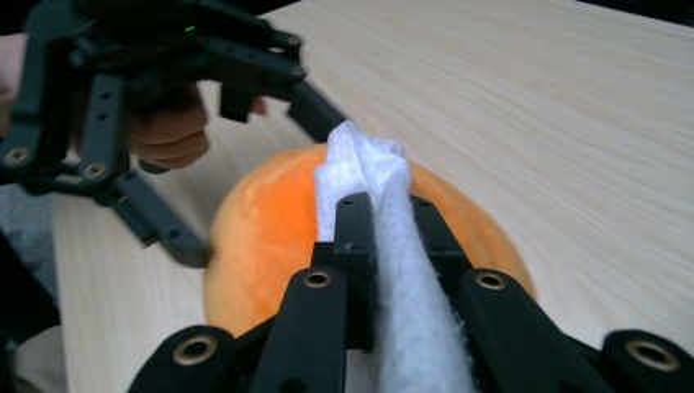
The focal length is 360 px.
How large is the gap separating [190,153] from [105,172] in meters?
0.081

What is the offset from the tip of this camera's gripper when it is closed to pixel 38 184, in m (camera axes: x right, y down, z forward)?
(-0.122, -0.011, 0.018)

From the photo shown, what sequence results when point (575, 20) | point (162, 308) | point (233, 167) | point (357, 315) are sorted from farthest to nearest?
point (575, 20), point (233, 167), point (162, 308), point (357, 315)

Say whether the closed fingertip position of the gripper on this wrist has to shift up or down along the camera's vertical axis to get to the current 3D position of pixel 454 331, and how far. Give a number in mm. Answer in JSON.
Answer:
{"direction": "down", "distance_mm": 18}

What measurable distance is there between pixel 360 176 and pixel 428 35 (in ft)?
1.209

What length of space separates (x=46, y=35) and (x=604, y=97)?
38.1 centimetres

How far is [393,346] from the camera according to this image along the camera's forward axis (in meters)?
0.063

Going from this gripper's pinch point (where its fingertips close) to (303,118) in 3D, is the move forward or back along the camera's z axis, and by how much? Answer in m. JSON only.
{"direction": "forward", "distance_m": 0.074}

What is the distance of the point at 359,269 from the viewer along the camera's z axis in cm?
7.5

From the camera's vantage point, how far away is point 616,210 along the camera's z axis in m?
0.225

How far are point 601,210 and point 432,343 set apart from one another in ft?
0.732

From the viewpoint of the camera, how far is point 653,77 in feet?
1.029

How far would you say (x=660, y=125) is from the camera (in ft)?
0.894

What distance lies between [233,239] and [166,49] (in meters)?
0.106

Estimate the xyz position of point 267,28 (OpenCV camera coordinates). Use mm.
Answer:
(-42, -88, 186)

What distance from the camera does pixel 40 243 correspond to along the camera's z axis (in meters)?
1.188

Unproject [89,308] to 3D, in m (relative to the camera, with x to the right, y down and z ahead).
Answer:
(-0.161, 0.070, 0.221)

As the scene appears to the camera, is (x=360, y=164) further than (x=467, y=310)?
Yes

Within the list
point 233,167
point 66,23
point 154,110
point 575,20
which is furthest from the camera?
point 575,20

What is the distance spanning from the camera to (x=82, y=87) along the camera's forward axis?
0.161 m

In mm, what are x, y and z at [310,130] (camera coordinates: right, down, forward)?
(-19, -35, 188)

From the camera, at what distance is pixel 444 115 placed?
31.2cm

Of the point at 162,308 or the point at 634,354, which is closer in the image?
the point at 634,354

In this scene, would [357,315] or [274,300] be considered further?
[274,300]

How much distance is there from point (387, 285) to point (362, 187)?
42 mm

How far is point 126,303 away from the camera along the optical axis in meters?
0.221

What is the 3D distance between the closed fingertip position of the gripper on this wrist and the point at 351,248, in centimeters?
3.6
